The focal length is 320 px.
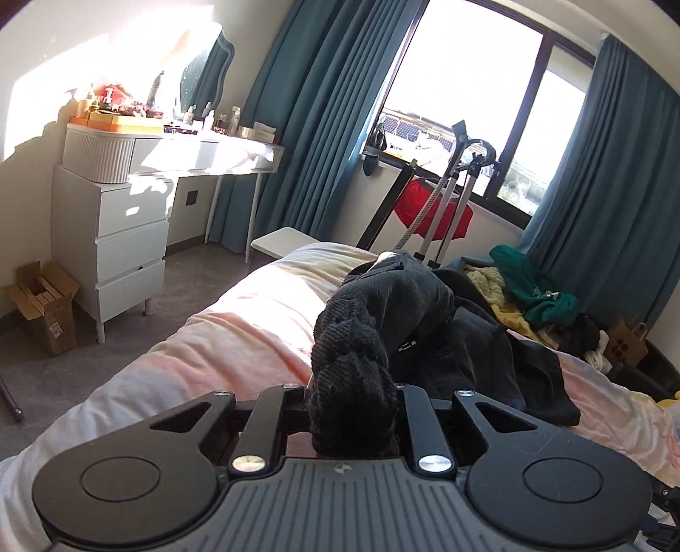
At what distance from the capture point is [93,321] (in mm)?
1045

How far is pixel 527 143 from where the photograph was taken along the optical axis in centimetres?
167.0

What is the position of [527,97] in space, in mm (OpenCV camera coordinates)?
(1223, -1336, 1546)

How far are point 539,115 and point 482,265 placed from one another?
1180mm

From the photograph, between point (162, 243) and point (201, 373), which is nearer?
point (201, 373)

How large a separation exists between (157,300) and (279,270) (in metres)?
1.108

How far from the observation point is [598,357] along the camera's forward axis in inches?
45.66

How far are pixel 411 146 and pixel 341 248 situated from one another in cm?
157.5

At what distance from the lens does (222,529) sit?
41 millimetres

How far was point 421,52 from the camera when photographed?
169.3cm

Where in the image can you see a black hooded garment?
[429,323]

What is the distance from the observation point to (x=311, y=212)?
6.218 ft

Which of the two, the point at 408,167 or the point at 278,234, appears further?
the point at 278,234

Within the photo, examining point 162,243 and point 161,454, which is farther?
point 162,243

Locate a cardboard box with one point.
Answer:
(43, 306)

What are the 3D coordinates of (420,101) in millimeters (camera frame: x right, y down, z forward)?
(518, -1342, 1840)

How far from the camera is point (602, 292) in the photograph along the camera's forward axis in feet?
5.029

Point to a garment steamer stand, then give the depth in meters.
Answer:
(446, 191), 1.328 meters

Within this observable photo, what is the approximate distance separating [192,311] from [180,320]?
0.103 metres

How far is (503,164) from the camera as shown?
5.808 ft

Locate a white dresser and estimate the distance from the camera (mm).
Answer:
(115, 221), 822 mm
